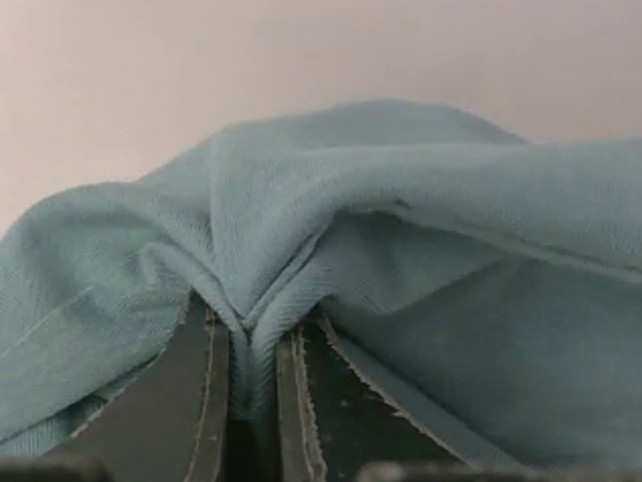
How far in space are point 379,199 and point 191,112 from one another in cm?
37.7

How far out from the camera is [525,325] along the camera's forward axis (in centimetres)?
15.0

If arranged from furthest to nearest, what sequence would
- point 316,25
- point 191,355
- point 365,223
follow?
point 316,25 → point 365,223 → point 191,355

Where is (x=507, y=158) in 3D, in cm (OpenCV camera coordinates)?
(2.7, -1.2, 13.1)

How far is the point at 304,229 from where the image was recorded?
118 mm

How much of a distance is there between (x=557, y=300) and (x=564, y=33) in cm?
34.1

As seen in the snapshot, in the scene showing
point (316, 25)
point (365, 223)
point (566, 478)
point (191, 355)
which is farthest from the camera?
point (316, 25)

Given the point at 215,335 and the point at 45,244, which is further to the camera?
the point at 45,244

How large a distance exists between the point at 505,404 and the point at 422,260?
0.105 ft

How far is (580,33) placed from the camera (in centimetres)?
45.9

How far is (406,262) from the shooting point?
133 mm

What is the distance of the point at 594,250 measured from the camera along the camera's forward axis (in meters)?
0.134

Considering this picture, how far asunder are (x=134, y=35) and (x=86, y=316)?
13.18 inches

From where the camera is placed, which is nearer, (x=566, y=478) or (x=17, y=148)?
(x=566, y=478)

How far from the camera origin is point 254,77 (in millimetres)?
468

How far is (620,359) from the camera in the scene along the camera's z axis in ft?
0.512

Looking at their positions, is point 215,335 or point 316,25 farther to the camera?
point 316,25

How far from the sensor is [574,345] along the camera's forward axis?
0.502 ft

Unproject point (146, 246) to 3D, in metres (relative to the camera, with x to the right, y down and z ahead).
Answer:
(-0.028, 0.001, 0.138)

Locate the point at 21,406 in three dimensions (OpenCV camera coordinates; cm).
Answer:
(-4.7, 2.6, 13.5)

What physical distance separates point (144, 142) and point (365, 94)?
129 mm

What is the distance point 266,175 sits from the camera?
129mm

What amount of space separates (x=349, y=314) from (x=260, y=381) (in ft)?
0.092
